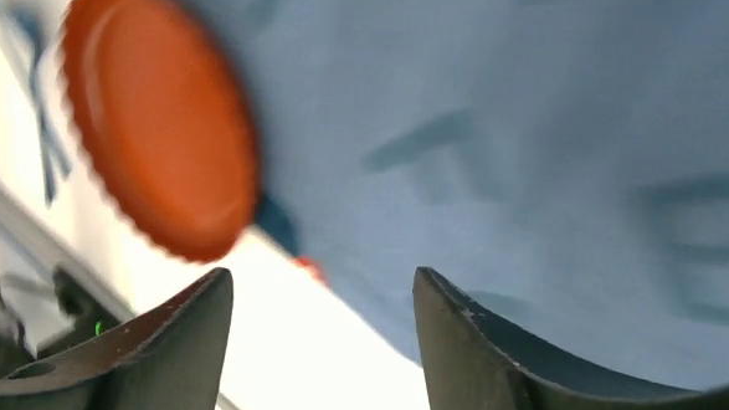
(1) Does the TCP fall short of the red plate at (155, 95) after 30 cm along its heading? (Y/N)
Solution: N
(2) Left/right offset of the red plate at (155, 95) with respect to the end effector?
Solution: left 10.7 cm
